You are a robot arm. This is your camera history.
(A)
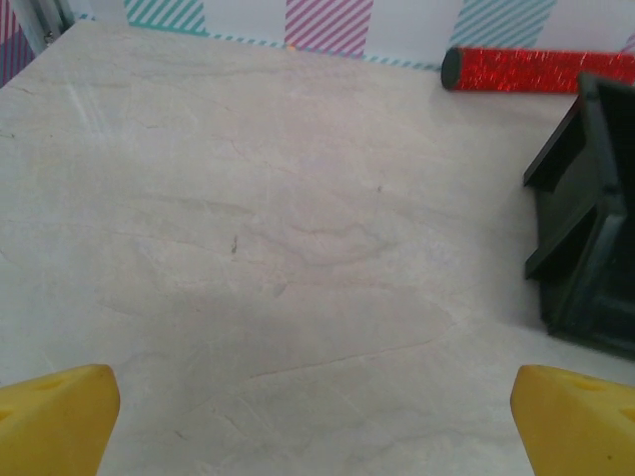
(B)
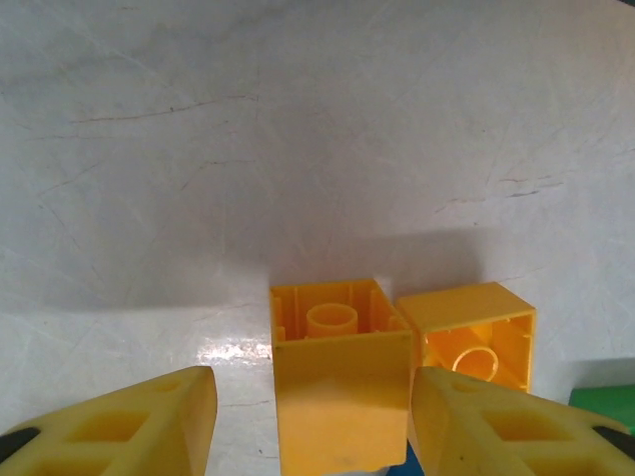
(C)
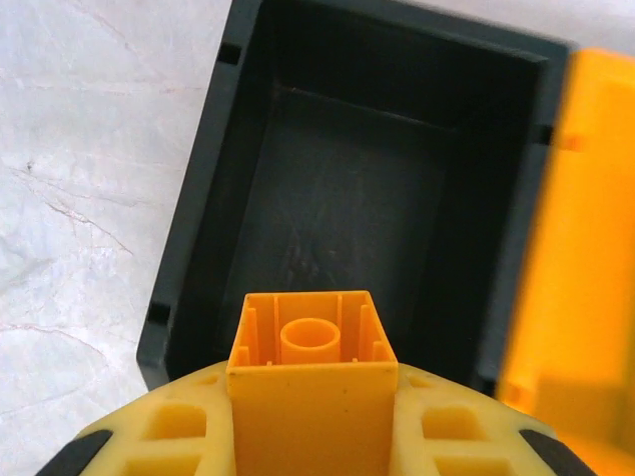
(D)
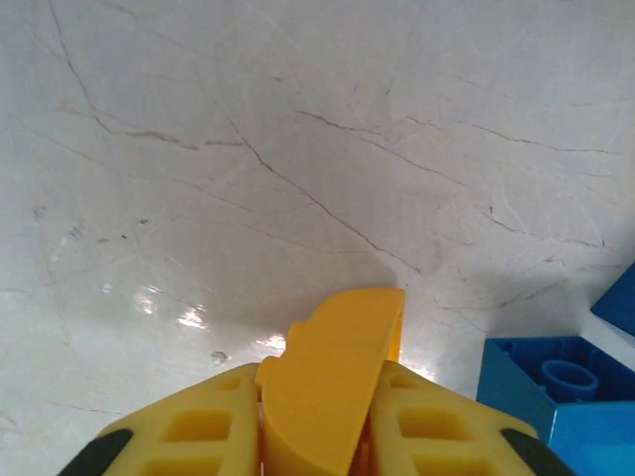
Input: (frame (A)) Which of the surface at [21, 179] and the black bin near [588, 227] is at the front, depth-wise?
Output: the black bin near [588, 227]
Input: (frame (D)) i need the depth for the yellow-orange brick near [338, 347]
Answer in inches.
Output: 3.3 inches
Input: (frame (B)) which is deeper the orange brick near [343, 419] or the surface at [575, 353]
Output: the surface at [575, 353]
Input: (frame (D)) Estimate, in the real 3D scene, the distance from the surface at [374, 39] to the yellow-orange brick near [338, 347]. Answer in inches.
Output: 2.9 inches
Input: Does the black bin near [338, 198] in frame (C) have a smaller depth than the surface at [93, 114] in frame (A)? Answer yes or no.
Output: yes
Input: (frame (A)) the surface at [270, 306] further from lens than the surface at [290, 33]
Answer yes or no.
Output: no
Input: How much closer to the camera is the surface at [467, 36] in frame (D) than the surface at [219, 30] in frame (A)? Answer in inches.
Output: 12.8 inches
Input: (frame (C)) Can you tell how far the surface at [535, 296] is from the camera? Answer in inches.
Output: 5.2 inches
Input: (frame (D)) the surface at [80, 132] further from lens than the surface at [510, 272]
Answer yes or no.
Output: no
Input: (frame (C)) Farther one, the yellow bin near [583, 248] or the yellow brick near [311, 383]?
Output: the yellow bin
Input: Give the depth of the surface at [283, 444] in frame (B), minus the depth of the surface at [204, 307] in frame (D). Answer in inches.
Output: -0.8 inches
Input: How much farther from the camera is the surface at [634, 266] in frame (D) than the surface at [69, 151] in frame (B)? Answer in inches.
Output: 0.8 inches
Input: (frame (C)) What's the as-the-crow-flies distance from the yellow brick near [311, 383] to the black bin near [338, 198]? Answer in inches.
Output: 5.8 inches
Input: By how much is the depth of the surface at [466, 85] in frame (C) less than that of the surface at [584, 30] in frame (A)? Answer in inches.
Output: 9.0 inches
